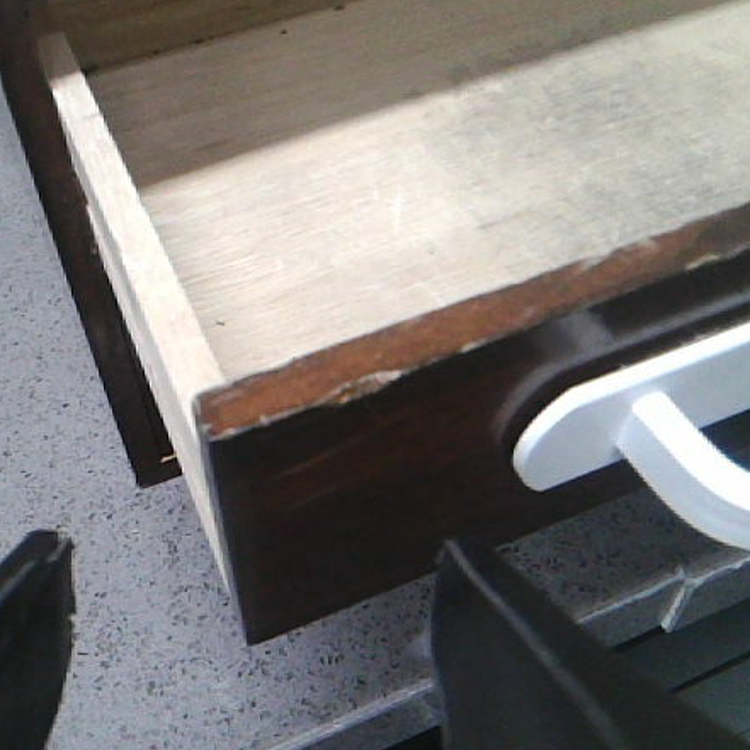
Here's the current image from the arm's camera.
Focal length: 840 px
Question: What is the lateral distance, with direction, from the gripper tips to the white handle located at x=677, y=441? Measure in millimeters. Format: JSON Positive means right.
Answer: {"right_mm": 73}

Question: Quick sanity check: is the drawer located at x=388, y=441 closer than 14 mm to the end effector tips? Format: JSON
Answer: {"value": false}

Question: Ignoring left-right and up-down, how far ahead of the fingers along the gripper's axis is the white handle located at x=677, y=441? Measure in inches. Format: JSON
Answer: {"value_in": 1.2}

